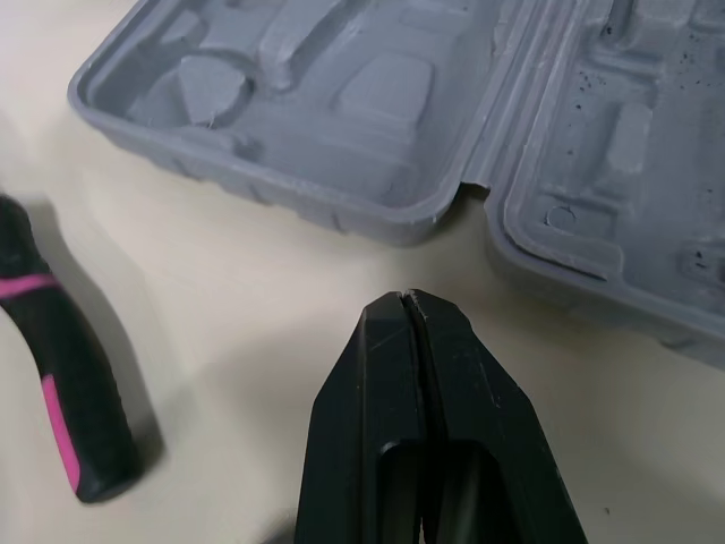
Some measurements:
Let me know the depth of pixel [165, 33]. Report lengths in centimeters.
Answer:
Depth: 15.0 centimeters.
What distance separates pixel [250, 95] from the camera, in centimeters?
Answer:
Roughly 14.7 centimeters.
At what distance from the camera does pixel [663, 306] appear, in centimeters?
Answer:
It's roughly 9.7 centimeters from the lens.
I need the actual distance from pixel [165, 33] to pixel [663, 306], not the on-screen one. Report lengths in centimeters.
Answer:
It's about 16.8 centimeters.
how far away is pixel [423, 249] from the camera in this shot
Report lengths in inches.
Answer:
It's 4.9 inches away.
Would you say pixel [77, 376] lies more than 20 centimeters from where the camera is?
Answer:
No.
